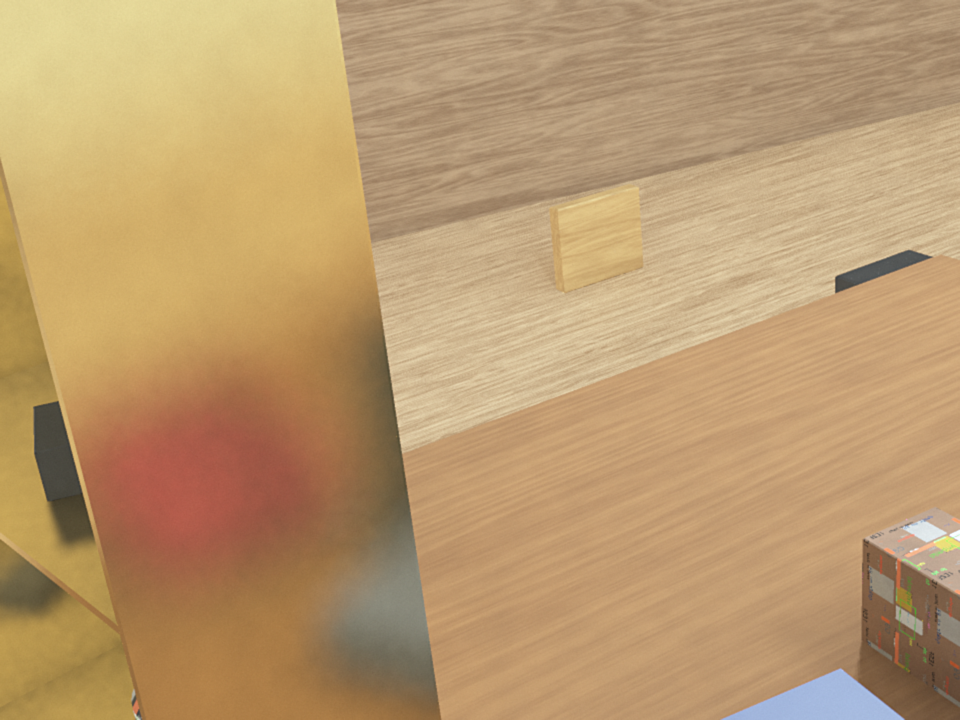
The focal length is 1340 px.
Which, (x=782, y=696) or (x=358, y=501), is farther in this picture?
(x=782, y=696)

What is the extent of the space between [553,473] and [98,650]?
40.5cm

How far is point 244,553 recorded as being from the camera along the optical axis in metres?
0.627

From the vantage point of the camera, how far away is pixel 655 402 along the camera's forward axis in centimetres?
126.4

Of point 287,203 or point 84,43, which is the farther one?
point 287,203

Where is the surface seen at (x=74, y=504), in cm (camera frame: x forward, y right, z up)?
(70.5, -21.4, -7.6)

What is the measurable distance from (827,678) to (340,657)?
309mm

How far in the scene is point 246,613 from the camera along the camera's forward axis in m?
0.637

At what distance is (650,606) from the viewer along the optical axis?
38.06 inches

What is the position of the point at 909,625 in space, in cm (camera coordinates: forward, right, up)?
(85.4, 27.4, -16.9)

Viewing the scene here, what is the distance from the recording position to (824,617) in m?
0.933

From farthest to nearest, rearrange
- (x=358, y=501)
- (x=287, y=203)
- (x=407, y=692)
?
(x=407, y=692)
(x=358, y=501)
(x=287, y=203)

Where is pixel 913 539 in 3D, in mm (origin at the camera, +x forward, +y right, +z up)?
(864, 280, -116)

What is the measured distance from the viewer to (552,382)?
122.43 inches

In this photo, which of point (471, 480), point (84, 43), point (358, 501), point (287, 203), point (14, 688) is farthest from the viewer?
point (471, 480)

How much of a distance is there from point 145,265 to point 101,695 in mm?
480

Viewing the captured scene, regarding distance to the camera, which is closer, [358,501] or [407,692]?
[358,501]

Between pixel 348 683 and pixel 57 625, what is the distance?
0.343m

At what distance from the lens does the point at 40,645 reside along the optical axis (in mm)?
941

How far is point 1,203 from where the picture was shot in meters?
0.846

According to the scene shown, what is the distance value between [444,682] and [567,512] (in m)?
0.230

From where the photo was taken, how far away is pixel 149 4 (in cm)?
53.0
